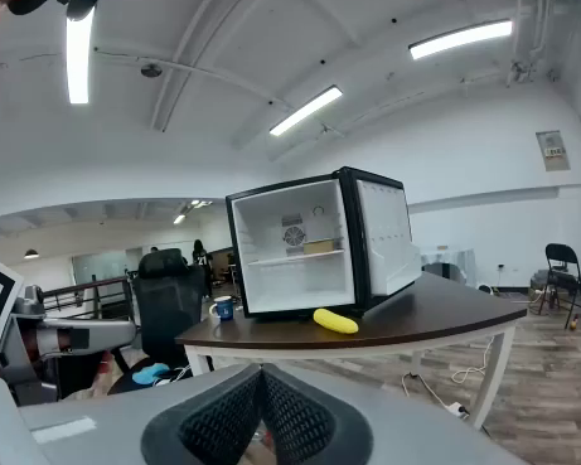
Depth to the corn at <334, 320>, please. 52 cm.
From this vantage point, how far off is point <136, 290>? 99 cm.
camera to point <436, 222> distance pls 281 cm.
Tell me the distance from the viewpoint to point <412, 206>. 307 cm.
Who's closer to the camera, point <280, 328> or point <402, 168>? Point <280, 328>.
